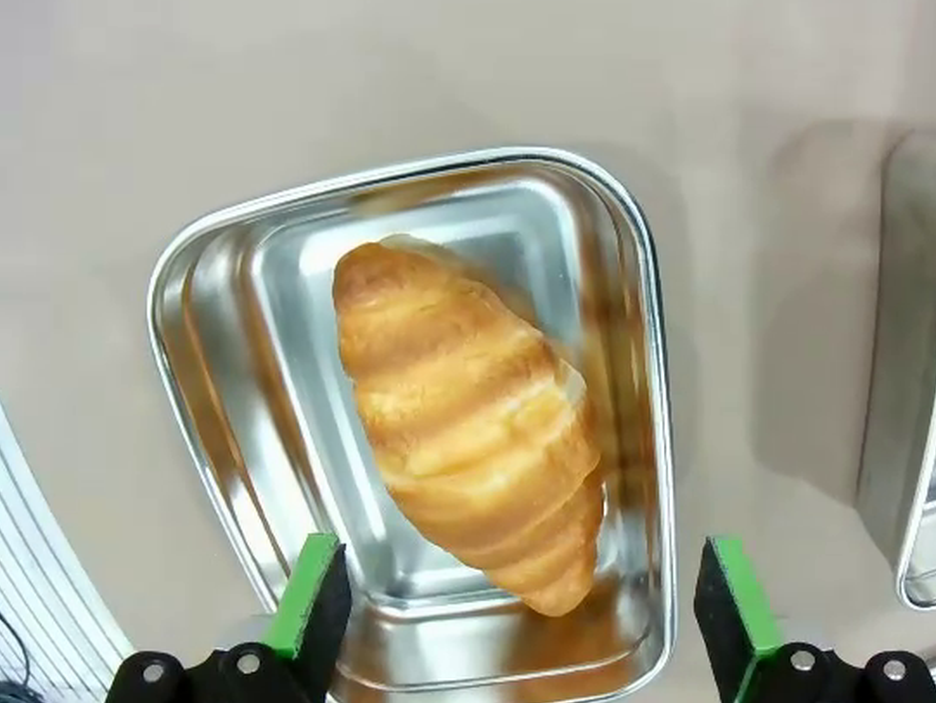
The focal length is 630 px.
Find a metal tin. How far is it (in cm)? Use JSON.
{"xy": [442, 646], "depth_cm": 23.0}
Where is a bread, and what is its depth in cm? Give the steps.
Pixel: (476, 416)
Endpoints: (376, 458), (586, 388)
Span in the image = √((586 - 376)² + (458 - 388)²) = 221 px
Actual span ≈ 6.4 cm
Depth = focal length × actual span / span in the image = 630 × 6.4 / 221 = 18.2 cm
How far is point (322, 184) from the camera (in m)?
0.132
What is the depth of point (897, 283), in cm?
18.7
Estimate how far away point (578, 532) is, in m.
0.191
